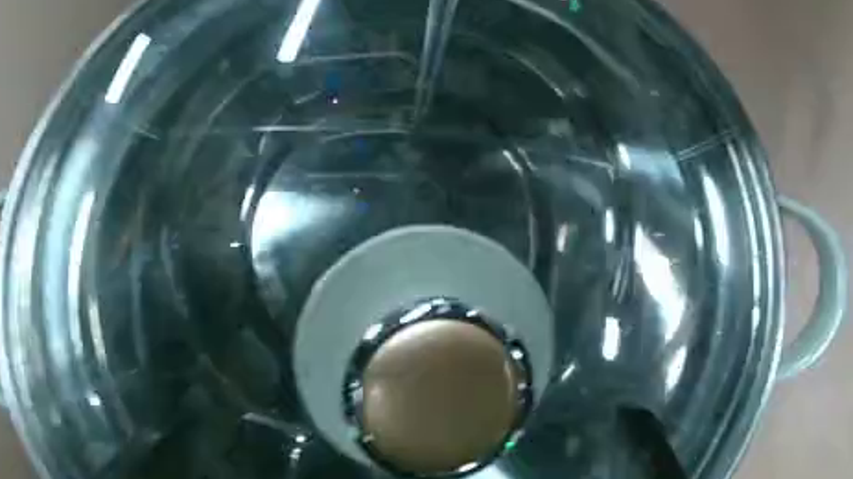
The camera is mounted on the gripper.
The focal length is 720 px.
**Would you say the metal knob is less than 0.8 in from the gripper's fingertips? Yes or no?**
Yes.

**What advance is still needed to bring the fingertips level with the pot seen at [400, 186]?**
3.1 in.

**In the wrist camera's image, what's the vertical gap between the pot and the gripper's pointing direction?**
Up 1.6 in.

